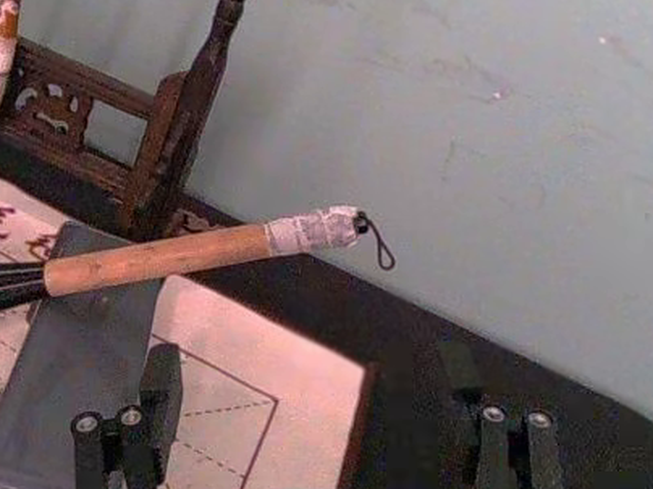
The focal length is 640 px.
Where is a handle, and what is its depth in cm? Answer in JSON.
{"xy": [332, 226], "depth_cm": 22.3}
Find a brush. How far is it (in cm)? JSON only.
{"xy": [4, 31], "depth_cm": 30.5}
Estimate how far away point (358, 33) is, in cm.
39.5
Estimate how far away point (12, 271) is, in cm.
23.7
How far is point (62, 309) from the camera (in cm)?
23.6
